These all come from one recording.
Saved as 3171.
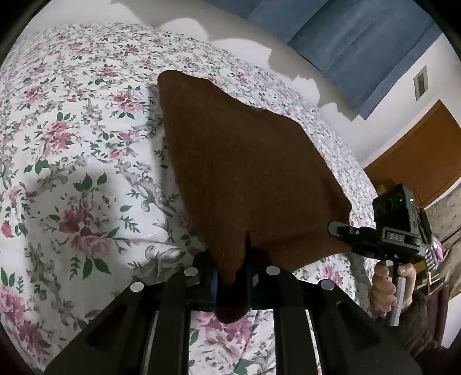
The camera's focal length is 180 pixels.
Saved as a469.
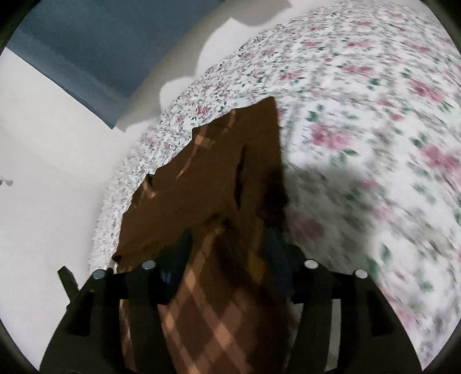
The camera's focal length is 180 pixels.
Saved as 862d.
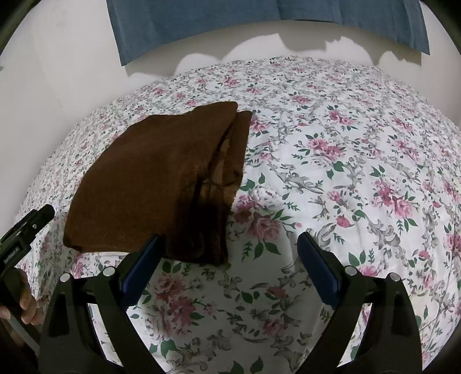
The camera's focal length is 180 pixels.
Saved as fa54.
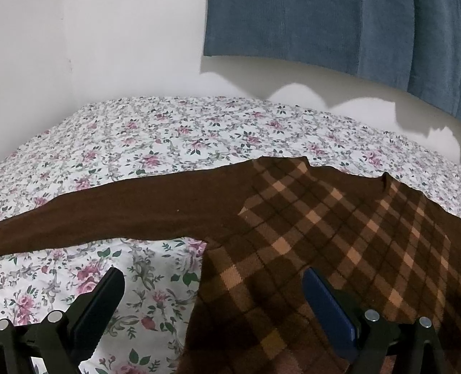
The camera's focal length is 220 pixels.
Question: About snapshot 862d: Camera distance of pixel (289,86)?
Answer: Roughly 32.7 cm.

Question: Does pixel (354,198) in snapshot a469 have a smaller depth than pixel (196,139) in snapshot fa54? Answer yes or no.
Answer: Yes.

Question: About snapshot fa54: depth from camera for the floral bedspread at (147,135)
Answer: Roughly 46.3 cm.

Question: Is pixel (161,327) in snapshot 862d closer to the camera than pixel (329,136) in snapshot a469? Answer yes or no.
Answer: Yes.

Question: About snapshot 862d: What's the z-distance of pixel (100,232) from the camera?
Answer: Roughly 13.6 cm.

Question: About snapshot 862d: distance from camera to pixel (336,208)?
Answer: Roughly 11.8 cm.

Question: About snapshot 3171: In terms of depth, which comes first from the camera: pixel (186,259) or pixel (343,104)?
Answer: Pixel (186,259).

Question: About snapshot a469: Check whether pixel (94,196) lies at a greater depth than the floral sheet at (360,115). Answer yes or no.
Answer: Yes.

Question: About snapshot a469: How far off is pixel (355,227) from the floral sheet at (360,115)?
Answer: Roughly 11.2 cm.

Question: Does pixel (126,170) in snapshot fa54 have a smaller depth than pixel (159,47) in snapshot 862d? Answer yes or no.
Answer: Yes.

